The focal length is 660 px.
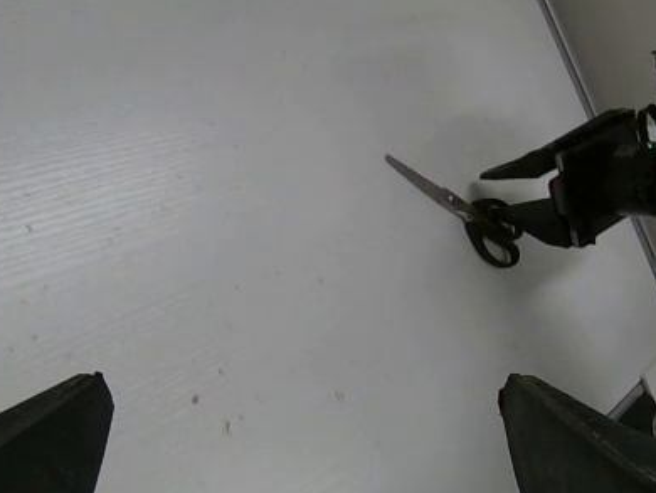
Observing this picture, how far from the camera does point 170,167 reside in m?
0.427

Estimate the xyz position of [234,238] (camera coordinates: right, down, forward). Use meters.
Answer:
(-0.062, -0.005, 0.439)

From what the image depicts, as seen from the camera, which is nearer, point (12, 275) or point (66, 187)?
point (12, 275)

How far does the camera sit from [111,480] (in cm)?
34.9

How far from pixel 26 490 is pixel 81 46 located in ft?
1.192

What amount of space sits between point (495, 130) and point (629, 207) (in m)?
0.177

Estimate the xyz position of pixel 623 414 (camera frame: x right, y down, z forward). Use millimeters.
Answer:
(294, 167, 638)

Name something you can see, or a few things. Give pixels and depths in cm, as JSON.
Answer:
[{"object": "scissors", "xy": [461, 209], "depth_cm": 57.6}]

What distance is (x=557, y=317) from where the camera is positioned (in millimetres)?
622

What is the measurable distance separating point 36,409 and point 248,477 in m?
0.302

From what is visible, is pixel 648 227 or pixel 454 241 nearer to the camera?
pixel 454 241

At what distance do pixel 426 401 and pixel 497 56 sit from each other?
1.217 ft

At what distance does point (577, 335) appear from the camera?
24.94 inches

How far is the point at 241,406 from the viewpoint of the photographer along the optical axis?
1.334 ft

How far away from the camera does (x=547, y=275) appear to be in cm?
63.0

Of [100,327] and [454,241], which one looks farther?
[454,241]

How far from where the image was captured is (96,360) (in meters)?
0.364

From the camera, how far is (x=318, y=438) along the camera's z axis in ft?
1.418
